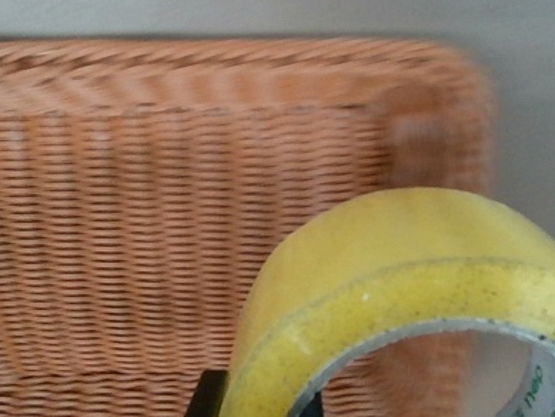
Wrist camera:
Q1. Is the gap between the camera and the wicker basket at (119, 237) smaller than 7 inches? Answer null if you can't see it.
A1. no

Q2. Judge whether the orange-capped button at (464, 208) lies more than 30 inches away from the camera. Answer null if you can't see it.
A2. null

